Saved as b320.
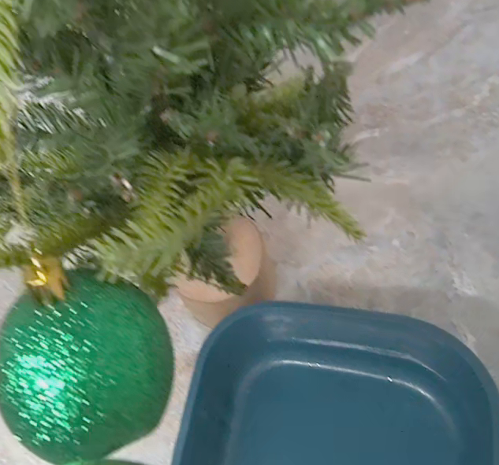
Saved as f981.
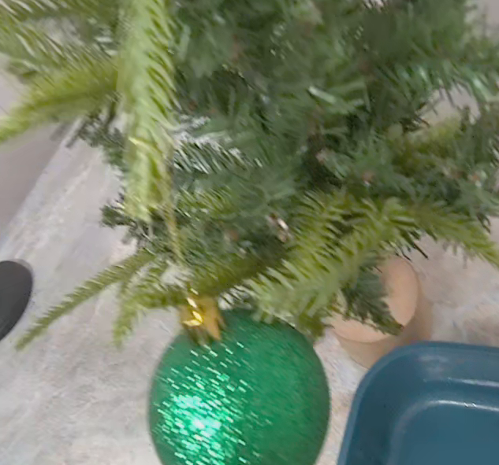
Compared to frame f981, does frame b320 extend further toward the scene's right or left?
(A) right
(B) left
(A) right
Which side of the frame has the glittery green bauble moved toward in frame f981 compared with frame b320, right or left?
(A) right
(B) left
(A) right
